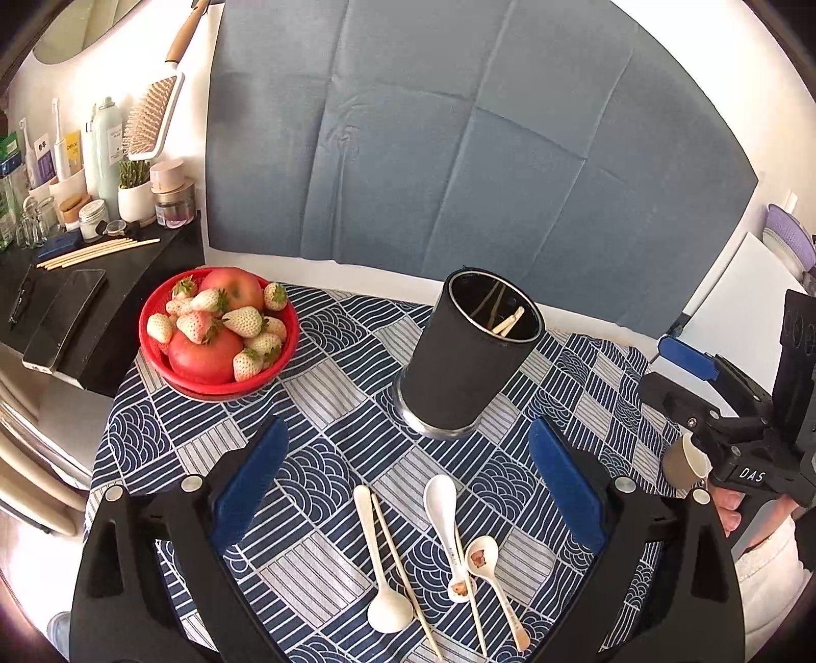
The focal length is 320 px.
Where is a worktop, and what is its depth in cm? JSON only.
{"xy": [326, 398], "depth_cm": 33.9}
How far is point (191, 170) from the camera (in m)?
0.36
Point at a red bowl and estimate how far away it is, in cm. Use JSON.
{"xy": [152, 351], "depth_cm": 22.0}
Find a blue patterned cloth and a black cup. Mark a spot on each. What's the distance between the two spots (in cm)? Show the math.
Blue patterned cloth: at (356, 367), depth: about 38.7 cm
Black cup: at (467, 357), depth: about 26.7 cm
Offset in the image plane: about 11.7 cm
Depth offset = 38.7 - 26.7 = 12.0 cm
Distance = sqrt(offset in the image plane^2 + depth offset^2) = sqrt(11.7^2 + 12.0^2) = 16.8 cm
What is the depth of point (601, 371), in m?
0.53
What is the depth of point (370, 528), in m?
0.25
